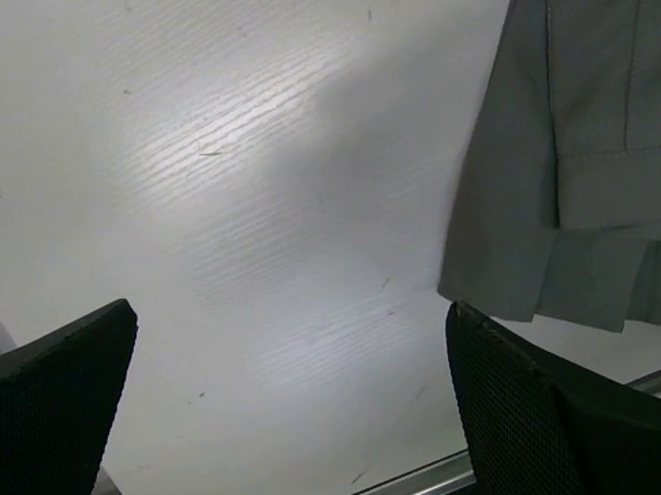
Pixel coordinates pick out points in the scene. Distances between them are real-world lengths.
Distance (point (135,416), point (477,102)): 290 millimeters
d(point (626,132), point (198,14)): 237 millimeters
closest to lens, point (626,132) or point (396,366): point (626,132)
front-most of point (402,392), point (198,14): point (198,14)
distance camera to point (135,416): 351 millimeters
